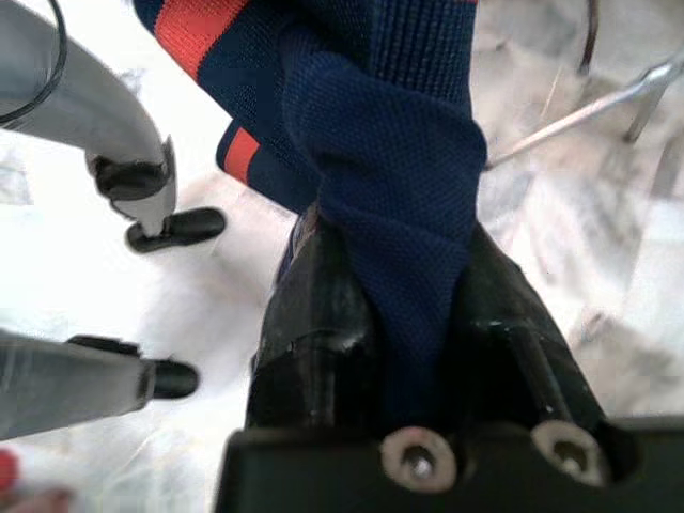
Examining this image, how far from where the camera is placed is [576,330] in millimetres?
941

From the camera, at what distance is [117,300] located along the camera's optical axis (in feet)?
2.566

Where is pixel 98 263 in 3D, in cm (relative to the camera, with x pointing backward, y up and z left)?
(-79.3, -2.4, 45.2)

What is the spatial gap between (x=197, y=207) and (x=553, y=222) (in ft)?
2.570

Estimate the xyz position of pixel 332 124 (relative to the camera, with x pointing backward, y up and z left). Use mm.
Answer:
(-60, 18, 1)

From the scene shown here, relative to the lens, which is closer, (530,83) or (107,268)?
(107,268)

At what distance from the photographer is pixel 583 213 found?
1.005 meters

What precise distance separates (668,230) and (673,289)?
0.471 ft

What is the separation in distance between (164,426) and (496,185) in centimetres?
84.0

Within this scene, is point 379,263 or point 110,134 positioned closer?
point 379,263

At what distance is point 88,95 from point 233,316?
50.7cm

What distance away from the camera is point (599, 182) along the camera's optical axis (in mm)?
1031

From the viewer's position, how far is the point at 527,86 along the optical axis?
3.448 feet

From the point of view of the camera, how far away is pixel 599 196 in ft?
3.358

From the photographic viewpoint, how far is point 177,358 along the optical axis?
0.776m

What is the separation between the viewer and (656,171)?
1.068 m

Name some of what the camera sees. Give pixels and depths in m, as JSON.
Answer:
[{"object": "navy shirt", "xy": [402, 182], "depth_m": 0.058}]

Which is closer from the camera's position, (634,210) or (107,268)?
(107,268)
